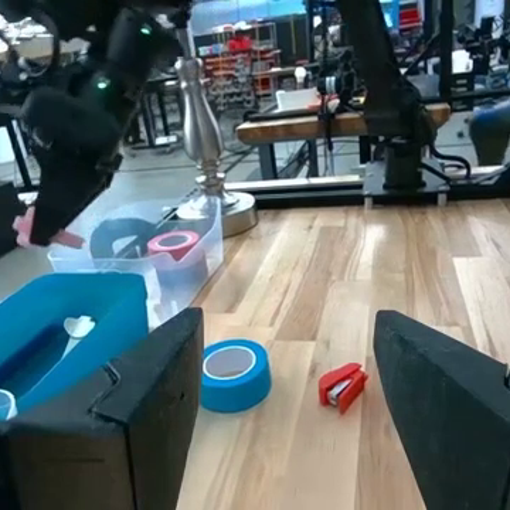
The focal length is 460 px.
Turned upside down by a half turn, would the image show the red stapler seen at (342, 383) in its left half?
yes

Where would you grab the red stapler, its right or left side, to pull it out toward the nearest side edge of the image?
right

